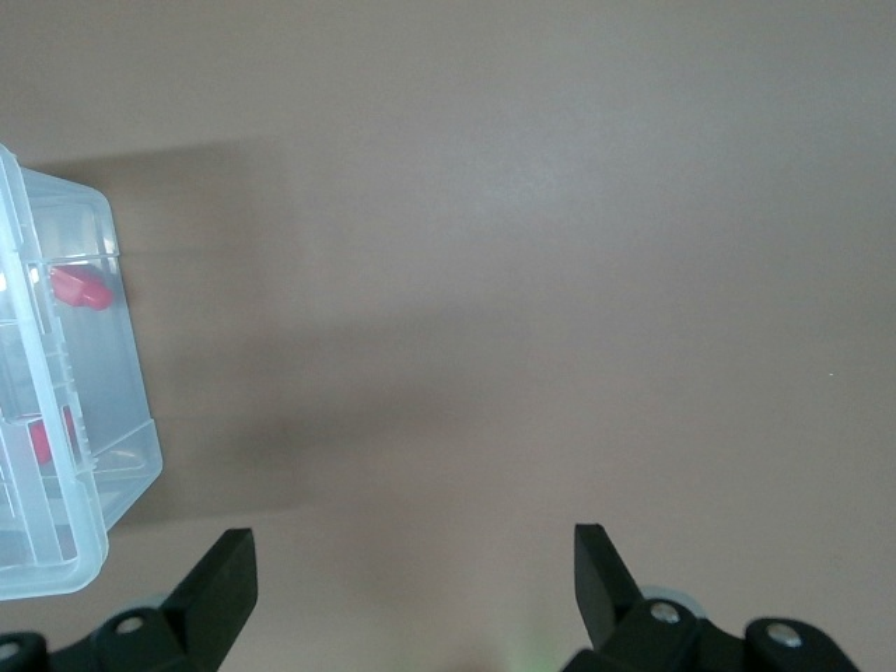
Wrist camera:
the box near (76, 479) offset left or right of the jaws (m; use signs: + is right): -0.299
fingers to the box forward along the gripper's pointing direction (m): 0.276
